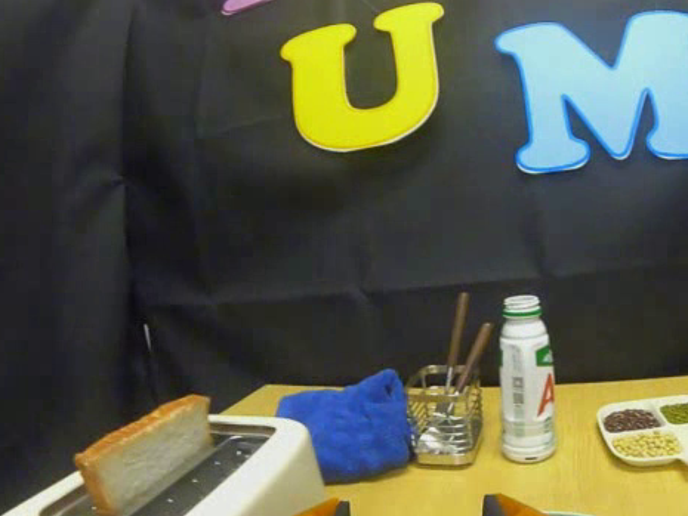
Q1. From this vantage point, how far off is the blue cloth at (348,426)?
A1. Around 20.0 inches.

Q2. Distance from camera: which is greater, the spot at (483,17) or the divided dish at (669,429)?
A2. Looks like the spot at (483,17).

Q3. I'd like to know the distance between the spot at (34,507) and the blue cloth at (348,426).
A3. I get 14.7 inches.

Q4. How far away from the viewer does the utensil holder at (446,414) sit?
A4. Somewhere near 20.0 inches.

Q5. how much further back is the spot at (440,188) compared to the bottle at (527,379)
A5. Roughly 11.7 inches farther from the camera.

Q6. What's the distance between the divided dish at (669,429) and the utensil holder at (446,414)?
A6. Looks like 10.6 inches.

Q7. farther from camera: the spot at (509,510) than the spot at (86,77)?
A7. No

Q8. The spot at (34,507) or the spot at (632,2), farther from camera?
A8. I'd go with the spot at (632,2).

